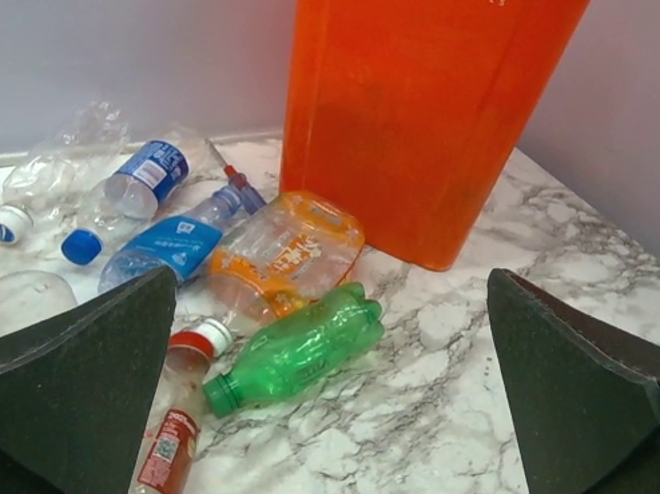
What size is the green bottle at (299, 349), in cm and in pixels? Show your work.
Real span ≈ 16.0 cm
Edge pixels: (207, 401), (380, 305)
Apparent span = √((380 - 207)² + (401 - 305)²) = 198 px
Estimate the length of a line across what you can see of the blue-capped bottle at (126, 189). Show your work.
Real span ≈ 5.7 cm
Edge pixels: (113, 174), (152, 217)
Apparent span = √((152 - 113)² + (217 - 174)²) = 58 px
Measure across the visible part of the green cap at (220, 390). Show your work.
Real span ≈ 2.9 cm
Edge pixels: (214, 378), (231, 411)
Apparent span = √((231 - 214)² + (411 - 378)²) = 37 px
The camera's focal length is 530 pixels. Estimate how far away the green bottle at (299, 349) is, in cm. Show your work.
Distance = focal length · real span / apparent span = 530 · 16.0 / 198 = 42.8 cm
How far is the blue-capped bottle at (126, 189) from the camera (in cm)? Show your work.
Distance = focal length · real span / apparent span = 530 · 5.7 / 58 = 52.1 cm
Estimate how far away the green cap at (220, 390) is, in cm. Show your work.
Distance = focal length · real span / apparent span = 530 · 2.9 / 37 = 41.5 cm
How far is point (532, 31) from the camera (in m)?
0.425
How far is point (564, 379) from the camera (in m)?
0.096
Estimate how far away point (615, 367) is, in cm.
8.0
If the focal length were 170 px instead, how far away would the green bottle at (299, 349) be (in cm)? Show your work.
Distance = focal length · real span / apparent span = 170 · 16.0 / 198 = 13.7 cm
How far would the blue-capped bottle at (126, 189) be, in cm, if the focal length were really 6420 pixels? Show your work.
Distance = focal length · real span / apparent span = 6420 · 5.7 / 58 = 630.9 cm
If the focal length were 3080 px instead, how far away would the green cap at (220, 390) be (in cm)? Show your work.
Distance = focal length · real span / apparent span = 3080 · 2.9 / 37 = 241.4 cm
